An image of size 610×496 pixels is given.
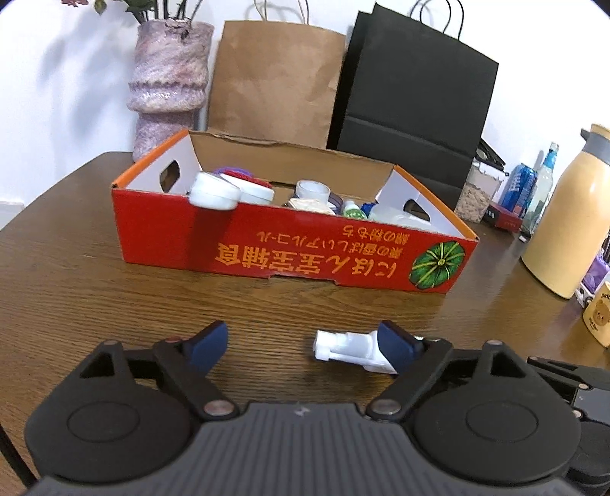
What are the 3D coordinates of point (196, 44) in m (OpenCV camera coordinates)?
(-0.154, -0.302, 0.305)

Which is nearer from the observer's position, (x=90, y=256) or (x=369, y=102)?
(x=90, y=256)

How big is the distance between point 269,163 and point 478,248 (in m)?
0.36

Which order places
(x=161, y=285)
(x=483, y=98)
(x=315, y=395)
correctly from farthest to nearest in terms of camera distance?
(x=483, y=98) → (x=161, y=285) → (x=315, y=395)

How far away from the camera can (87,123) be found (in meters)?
0.42

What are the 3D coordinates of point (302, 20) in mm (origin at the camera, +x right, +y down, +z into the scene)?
(-2, -408, 373)

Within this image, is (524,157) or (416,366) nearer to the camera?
(416,366)

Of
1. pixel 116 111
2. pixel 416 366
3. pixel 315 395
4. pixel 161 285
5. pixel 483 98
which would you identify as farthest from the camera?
pixel 116 111

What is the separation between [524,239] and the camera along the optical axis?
53.3 centimetres

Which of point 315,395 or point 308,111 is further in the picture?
point 308,111

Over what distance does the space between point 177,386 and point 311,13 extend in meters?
0.55

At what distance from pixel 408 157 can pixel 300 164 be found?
0.18 meters

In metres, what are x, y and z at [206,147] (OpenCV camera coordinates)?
(-0.139, -0.153, 0.372)

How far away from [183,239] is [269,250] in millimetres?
67

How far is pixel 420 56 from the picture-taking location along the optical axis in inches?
13.15

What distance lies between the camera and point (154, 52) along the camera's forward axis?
0.28m

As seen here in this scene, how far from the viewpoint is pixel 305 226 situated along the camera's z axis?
0.681 feet

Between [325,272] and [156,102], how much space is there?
0.34 meters

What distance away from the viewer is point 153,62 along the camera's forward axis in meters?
0.29

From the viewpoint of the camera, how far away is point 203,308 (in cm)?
19.6

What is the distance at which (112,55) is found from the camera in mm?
352

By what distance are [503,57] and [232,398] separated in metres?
0.76

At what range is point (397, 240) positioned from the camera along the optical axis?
0.734 ft
